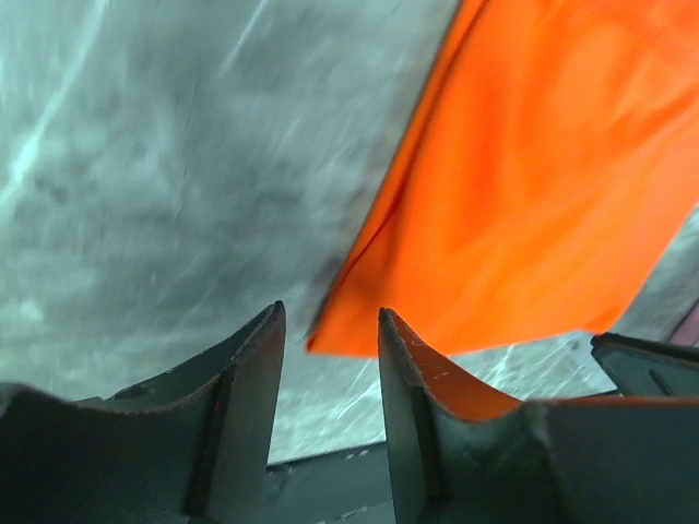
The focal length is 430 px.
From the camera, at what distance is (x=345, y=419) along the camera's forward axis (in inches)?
9.55

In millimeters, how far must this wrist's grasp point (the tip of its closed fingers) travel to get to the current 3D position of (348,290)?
32

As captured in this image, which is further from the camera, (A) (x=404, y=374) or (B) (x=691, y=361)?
(B) (x=691, y=361)

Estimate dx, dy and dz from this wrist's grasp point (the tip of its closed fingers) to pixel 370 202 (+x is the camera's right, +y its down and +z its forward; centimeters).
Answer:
(1.5, -4.2, 1.7)

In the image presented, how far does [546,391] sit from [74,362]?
0.354 metres

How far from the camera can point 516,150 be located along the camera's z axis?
0.169 m

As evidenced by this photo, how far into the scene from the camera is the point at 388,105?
0.480ft

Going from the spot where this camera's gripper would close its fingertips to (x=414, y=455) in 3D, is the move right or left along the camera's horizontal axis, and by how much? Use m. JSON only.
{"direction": "right", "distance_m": 0.017}

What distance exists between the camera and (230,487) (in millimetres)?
84

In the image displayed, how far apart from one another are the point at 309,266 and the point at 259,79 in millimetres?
72

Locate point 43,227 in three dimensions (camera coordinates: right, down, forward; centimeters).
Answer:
(-8.4, -1.0, 11.7)

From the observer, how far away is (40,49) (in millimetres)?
97

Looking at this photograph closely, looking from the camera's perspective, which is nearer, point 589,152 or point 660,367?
point 589,152

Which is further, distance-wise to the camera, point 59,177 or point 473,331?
point 473,331

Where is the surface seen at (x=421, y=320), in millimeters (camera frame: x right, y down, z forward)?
(34, 26, 199)

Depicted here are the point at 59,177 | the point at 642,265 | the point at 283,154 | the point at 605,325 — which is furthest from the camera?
the point at 605,325

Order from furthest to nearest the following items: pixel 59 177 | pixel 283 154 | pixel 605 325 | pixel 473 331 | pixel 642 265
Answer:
1. pixel 605 325
2. pixel 642 265
3. pixel 473 331
4. pixel 283 154
5. pixel 59 177

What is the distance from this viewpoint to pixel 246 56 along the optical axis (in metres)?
0.118

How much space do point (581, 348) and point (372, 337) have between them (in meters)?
0.241

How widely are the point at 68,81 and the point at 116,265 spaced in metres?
0.054

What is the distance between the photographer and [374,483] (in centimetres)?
29.8

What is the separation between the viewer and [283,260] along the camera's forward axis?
0.530ft

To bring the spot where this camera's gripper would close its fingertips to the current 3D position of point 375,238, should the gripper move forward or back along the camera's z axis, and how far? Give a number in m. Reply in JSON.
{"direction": "forward", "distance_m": 0.022}

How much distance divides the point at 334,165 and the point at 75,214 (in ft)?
0.265

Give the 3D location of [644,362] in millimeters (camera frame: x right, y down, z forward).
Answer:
(196, 65, 279)

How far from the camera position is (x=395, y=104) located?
0.147 meters

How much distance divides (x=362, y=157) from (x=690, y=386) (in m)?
0.266
